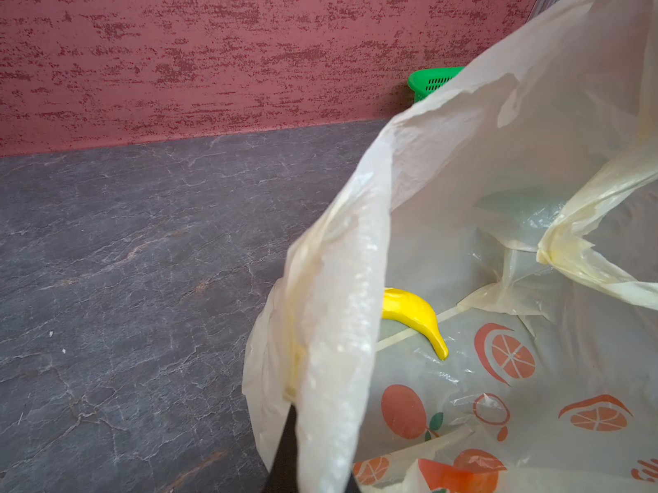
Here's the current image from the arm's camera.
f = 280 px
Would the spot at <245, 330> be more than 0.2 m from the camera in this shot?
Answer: yes
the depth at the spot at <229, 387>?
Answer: 0.267 m
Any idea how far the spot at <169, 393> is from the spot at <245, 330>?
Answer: 0.088 m
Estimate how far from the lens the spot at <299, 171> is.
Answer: 0.502 m
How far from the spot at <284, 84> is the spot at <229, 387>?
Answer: 0.528 m
